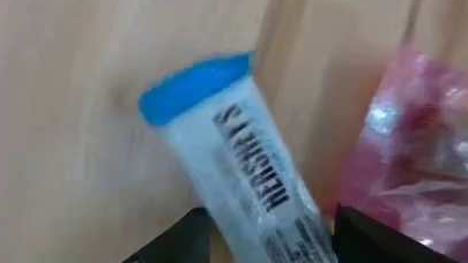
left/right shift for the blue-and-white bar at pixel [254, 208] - left by 9 millimetres
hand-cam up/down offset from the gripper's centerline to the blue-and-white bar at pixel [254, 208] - up by 10 millimetres
